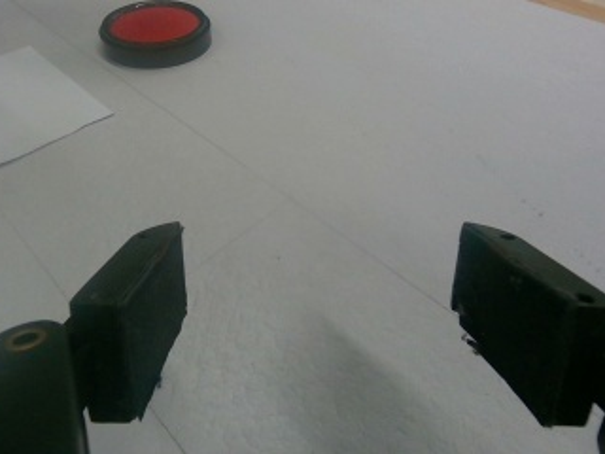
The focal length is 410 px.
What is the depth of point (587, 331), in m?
0.064
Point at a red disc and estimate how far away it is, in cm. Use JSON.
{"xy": [159, 23], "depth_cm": 26.0}
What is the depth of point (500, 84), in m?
0.244
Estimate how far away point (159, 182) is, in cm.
18.4
